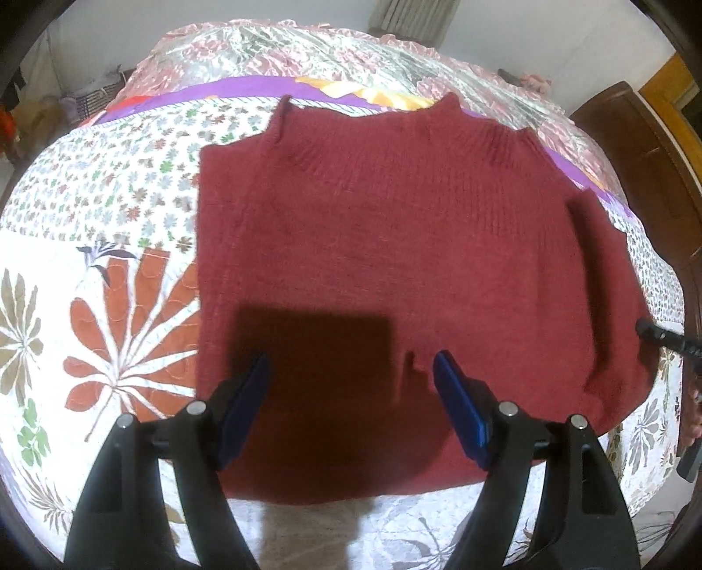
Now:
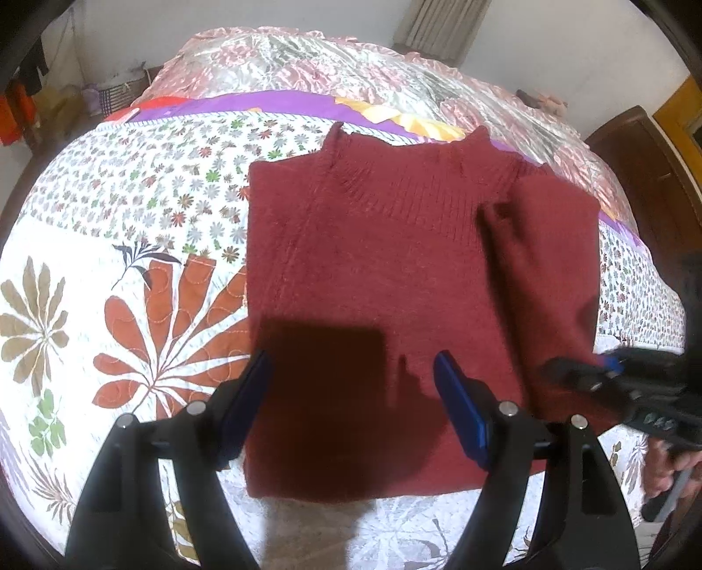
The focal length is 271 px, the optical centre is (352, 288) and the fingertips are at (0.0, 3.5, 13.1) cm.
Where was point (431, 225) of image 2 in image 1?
[394, 194]
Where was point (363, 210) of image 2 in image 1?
[317, 184]
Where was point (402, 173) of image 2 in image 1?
[361, 143]
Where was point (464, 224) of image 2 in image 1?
[433, 192]
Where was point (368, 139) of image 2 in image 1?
[323, 112]
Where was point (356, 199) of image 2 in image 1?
[308, 173]
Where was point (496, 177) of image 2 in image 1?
[468, 143]
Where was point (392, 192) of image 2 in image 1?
[350, 163]
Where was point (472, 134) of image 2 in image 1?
[440, 102]
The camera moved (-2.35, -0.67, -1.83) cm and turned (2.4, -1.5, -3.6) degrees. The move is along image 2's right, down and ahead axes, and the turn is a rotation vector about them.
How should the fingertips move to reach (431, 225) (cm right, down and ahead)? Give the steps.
Same point in image 1: (394, 194)
Lens distortion: small
With the camera's turn undone = (394, 194) rotated by (-2.4, 1.5, 3.6) degrees = (406, 209)
Shift in x = 406 - 431 = -25 px
Pixels from centre = 406 - 352 = 54 px
Depth = (focal length · move right - pixels from centre · move ahead) / shift = (271 · (-2.35) - 54 · (-1.83)) / (-25) = (-636.85 - (-98.82)) / (-25) = -538.03 / (-25) = 21.5 cm
Right of the camera ≈ 6.6 cm
Down from the camera ≈ -5.3 cm
Offset = (right, down, depth) - fingertips = (6.6, -5.3, 21.5) - (0.0, 3.5, 13.1) = (6.6, -8.8, 8.4) cm
Between the fingers? no
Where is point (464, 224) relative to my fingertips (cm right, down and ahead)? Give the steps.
Same point in image 1: (433, 192)
Lens distortion: too large to triangulate
Depth ≈ 21.1 cm
Right of the camera ≈ 9.5 cm
Down from the camera ≈ -5.4 cm
Offset = (right, down, depth) - fingertips = (9.5, -5.4, 21.1) - (0.0, 3.5, 13.1) = (9.5, -8.9, 8.0) cm
Between the fingers? no
